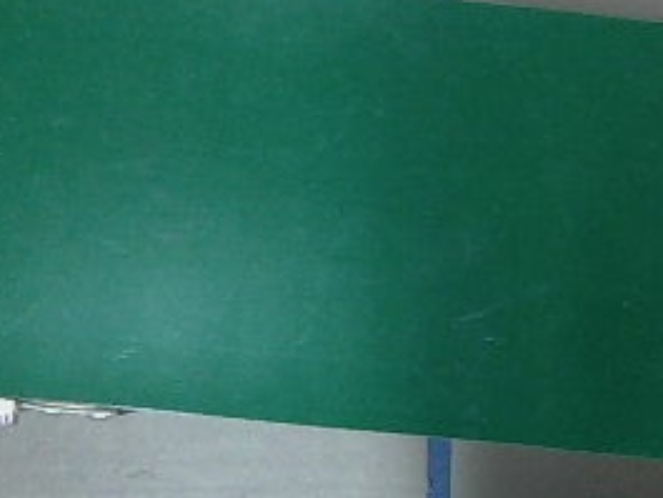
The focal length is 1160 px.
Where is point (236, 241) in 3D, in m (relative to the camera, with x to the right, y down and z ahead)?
(-0.032, -0.002, 0.406)

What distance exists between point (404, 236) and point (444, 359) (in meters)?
0.044

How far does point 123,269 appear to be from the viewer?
0.408m

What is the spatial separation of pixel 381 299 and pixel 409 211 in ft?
0.103

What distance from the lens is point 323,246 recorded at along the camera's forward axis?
403 mm

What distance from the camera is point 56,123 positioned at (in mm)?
412

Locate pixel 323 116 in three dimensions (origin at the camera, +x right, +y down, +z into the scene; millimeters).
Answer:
(-2, -45, 405)

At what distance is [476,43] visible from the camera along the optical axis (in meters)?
0.401

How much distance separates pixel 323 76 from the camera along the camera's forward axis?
1.331 ft

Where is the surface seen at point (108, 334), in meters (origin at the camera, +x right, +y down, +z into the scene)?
(-0.074, 0.029, 0.407)

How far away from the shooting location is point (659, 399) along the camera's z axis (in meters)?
0.389

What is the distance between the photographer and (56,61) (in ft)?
1.356

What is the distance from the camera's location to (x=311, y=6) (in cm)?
40.7

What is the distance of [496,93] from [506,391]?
0.335 ft

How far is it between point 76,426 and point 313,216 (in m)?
0.151

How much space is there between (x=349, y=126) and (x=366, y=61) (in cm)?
2.3

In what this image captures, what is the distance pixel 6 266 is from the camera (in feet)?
1.349

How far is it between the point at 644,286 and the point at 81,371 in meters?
0.194
